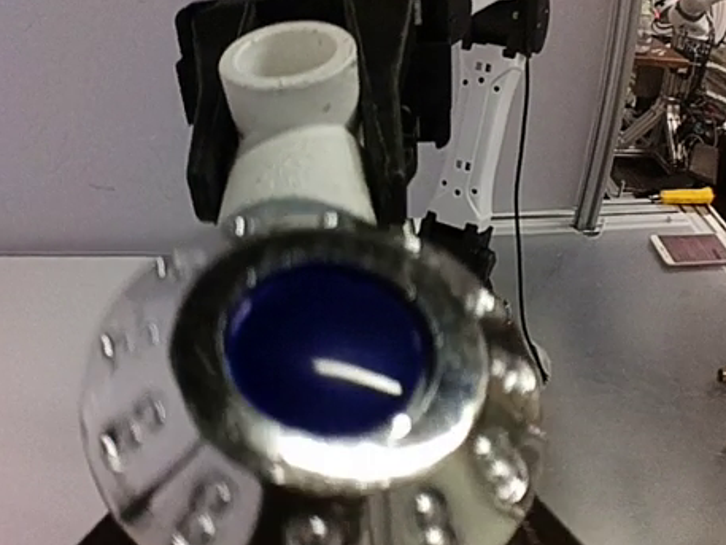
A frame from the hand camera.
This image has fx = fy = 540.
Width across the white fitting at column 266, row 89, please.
3.1 centimetres

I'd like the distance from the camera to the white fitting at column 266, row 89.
11.9 centimetres

